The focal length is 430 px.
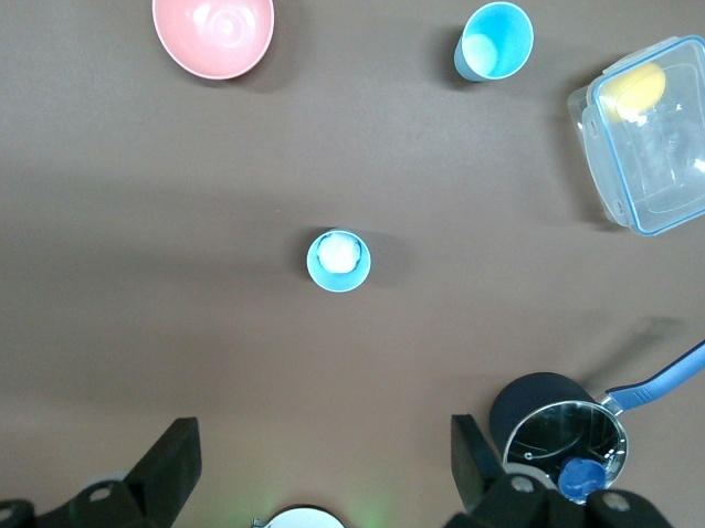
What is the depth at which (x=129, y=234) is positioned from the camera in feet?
1.93

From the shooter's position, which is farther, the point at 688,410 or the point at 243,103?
the point at 688,410

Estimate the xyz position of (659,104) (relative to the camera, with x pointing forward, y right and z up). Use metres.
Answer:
(0.496, 0.360, 0.188)

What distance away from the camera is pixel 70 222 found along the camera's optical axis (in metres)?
0.58

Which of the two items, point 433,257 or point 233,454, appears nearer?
point 433,257

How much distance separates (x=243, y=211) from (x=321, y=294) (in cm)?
15.6

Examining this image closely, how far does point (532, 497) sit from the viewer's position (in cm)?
9.8

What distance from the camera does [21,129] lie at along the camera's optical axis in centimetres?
55.1

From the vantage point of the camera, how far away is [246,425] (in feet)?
2.18

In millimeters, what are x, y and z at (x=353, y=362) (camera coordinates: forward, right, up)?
(637, 1, -147)

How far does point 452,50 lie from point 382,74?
9.1 cm

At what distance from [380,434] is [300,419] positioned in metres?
0.13

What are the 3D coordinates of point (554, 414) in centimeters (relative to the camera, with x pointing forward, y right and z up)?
(61.8, 29.5, -22.1)

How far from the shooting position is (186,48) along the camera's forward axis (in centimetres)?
50.2

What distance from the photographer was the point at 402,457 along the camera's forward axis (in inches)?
26.76

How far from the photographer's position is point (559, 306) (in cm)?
61.5

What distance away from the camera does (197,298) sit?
2.004 ft

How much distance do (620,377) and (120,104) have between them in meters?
0.81

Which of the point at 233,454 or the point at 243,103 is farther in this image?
the point at 233,454

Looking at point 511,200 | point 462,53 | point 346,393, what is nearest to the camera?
point 462,53

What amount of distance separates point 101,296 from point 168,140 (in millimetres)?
246

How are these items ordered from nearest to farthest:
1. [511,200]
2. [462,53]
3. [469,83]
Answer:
[462,53]
[469,83]
[511,200]

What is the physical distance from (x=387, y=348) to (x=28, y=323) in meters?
0.53
